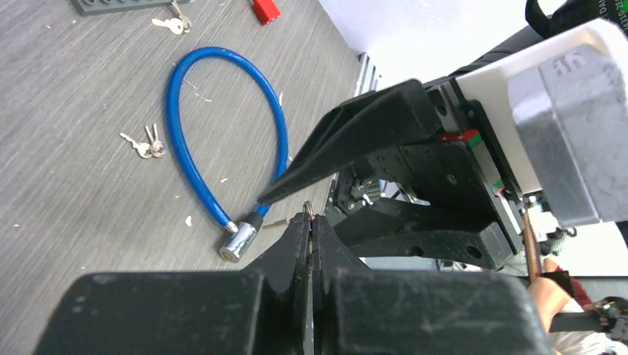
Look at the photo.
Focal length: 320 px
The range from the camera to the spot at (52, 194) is 9.6 in.
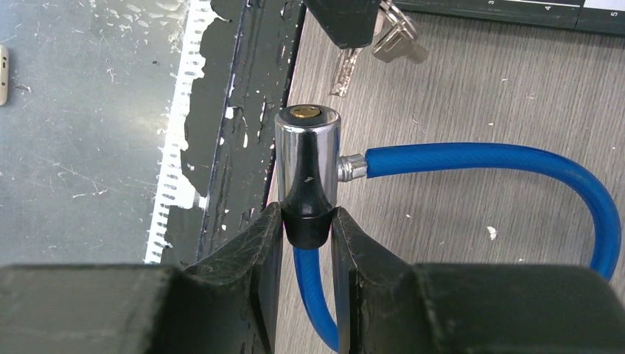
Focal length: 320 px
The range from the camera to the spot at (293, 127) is 4.3 in.
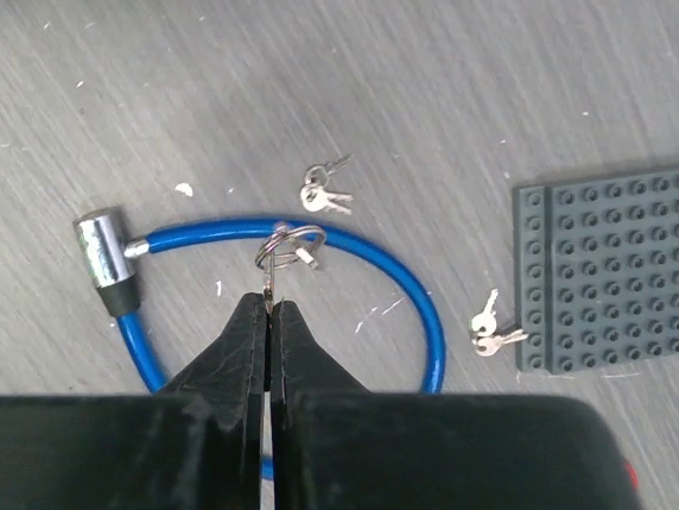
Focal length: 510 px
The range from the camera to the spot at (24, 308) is 11.5 in.
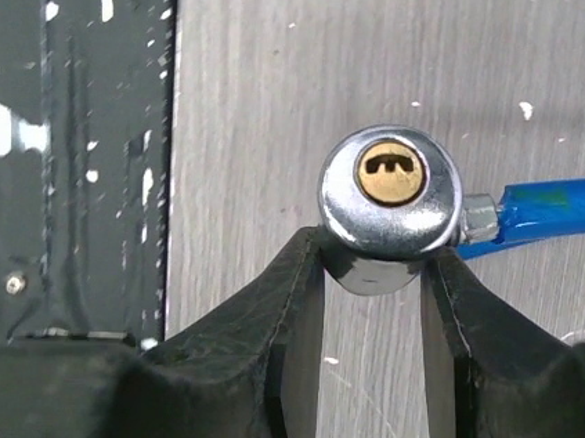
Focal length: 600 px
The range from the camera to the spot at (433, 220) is 4.4 in.
